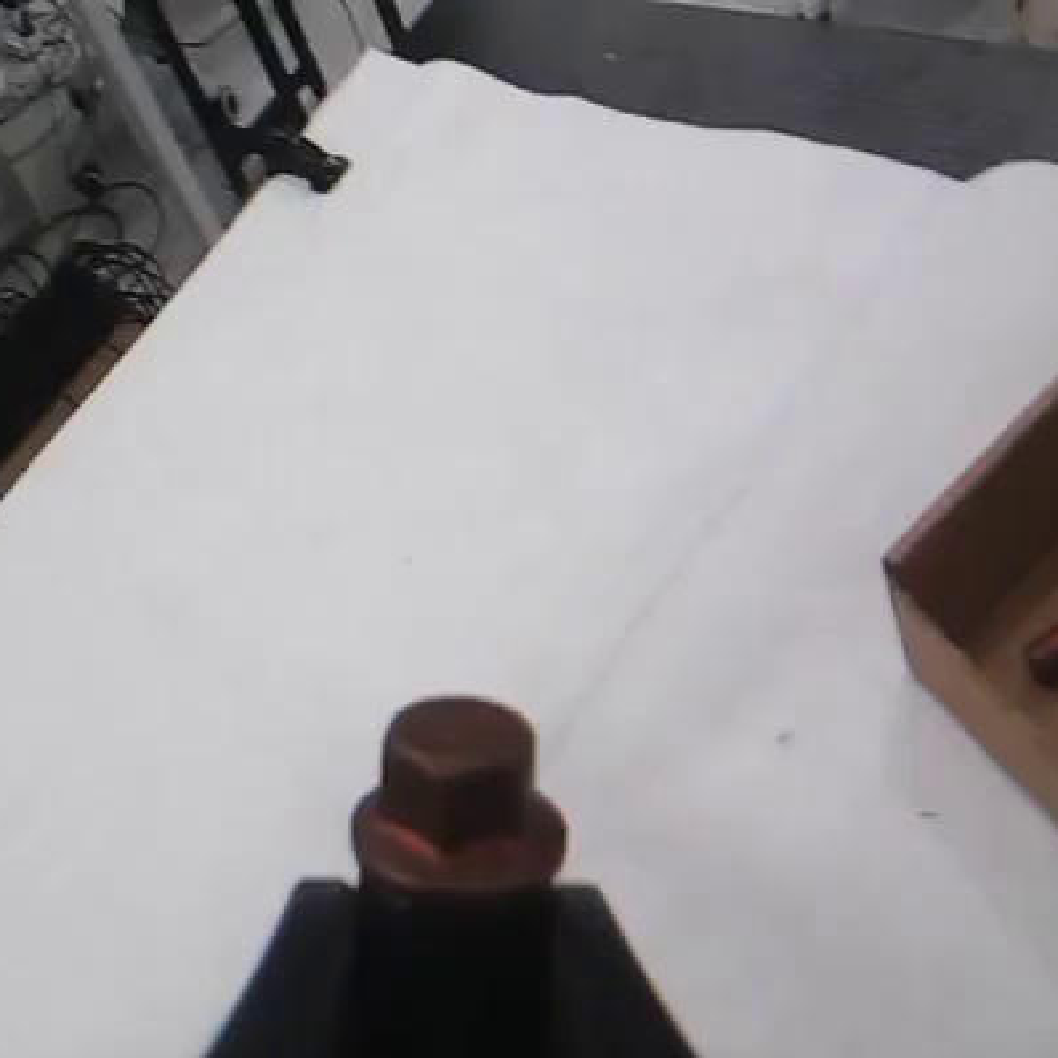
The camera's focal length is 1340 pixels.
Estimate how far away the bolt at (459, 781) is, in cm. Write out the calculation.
Physical size ≈ 1.5 cm
Opposite edges: (459, 700), (459, 889)
Apparent size = 889 - 700 = 189 px
Depth = focal length × physical size / apparent size = 1340 × 1.5 / 189 = 10.6 cm
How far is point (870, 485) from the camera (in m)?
0.41
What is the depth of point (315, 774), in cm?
44.0
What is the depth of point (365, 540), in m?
0.50
